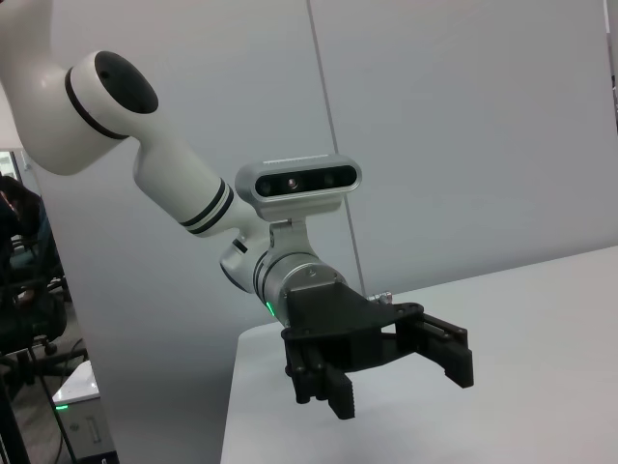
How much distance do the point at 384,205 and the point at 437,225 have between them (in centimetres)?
8.8

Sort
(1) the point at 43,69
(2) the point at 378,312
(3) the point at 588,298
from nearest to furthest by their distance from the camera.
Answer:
(2) the point at 378,312
(1) the point at 43,69
(3) the point at 588,298

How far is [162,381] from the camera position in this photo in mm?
856

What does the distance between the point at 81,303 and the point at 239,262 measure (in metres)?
0.382

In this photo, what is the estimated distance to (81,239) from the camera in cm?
80.9

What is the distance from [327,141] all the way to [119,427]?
51.5 centimetres

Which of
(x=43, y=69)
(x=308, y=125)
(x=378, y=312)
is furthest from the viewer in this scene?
(x=308, y=125)

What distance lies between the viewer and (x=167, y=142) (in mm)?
499

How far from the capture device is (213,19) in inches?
31.24

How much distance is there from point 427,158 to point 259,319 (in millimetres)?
342

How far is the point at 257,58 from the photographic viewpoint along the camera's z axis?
80.9 centimetres

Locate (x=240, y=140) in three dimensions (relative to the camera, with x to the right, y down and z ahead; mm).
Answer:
(-105, -131, 825)

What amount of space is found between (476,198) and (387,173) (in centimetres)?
14.2

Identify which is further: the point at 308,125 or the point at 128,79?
the point at 308,125

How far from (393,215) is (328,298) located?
47.2cm

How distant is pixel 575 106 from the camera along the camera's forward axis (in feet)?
2.844

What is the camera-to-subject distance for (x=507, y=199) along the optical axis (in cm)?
88.5

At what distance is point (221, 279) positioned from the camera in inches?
33.10

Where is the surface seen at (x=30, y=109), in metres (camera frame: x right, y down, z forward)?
(-0.216, -0.094, 0.447)

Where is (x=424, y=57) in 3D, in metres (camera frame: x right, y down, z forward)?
(0.155, -0.250, 0.835)

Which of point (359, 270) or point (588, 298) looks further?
point (359, 270)

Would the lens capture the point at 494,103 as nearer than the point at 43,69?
No

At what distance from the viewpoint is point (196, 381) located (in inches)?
33.93
